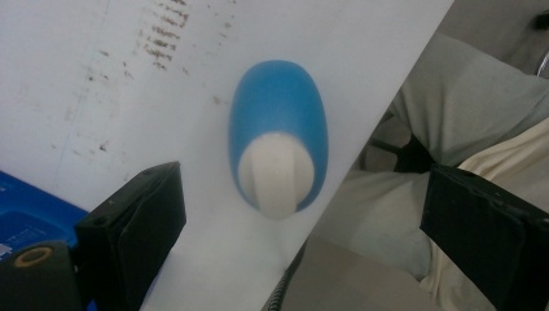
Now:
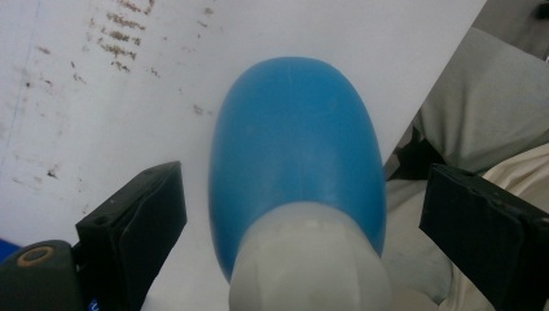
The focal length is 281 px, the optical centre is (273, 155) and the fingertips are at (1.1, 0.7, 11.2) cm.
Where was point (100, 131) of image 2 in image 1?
[141, 115]
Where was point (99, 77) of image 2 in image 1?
[143, 73]
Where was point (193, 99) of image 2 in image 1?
[213, 91]
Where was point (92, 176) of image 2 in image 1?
[133, 151]
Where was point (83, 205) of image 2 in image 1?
[124, 174]
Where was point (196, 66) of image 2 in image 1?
[216, 67]
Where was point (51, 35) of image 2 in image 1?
[110, 42]
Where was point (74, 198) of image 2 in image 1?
[118, 168]
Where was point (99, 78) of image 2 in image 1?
[143, 74]
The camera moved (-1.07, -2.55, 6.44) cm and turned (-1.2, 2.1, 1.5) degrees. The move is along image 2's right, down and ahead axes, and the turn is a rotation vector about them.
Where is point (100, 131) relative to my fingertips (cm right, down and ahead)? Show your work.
Match in image 1: (141, 115)
Lens distortion: small
Corrected for the turn = (141, 115) rotated by (1.2, -2.1, -1.5) degrees = (127, 112)
Disparity in x = 127 − 100 = 27 px
Pixels from centre = 127 − 273 = -146 px
Depth = (focal length × move right − pixels from centre × move ahead) ÷ disparity = (281 × (-1.07) − (-146) × 6.44) ÷ 27 = (-300.67 − (-940.24)) ÷ 27 = 639.57 ÷ 27 = 23.7 cm
Right of the camera = (x − centre x) × depth ÷ focal length = (100 − 273) × 23.7 ÷ 281 = -14.6 cm
Down from the camera = (y − centre y) × depth ÷ focal length = (131 − 155) × 23.7 ÷ 281 = -2.0 cm
Offset = (right, down, depth) − fingertips = (-14.6, -2.0, 23.7) − (1.1, 0.7, 11.2) = (-15.7, -2.7, 12.5) cm
Between the fingers? no
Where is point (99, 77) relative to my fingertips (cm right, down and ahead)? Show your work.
Match in image 1: (143, 73)
Lens distortion: small
Corrected for the turn = (143, 73) rotated by (1.2, -2.1, -1.5) degrees = (127, 69)
Disparity in x = 127 − 99 = 28 px
Pixels from centre = 127 − 273 = -146 px
Depth = (focal length × move right − pixels from centre × move ahead) ÷ disparity = (281 × (-1.07) − (-146) × 6.44) ÷ 28 = (-300.67 − (-940.24)) ÷ 28 = 639.57 ÷ 28 = 22.8 cm
Right of the camera ≈ -14.3 cm
Down from the camera ≈ -6.4 cm
Offset = (right, down, depth) − fingertips = (-14.3, -6.4, 22.8) − (1.1, 0.7, 11.2) = (-15.4, -7.1, 11.6) cm
Between the fingers? no
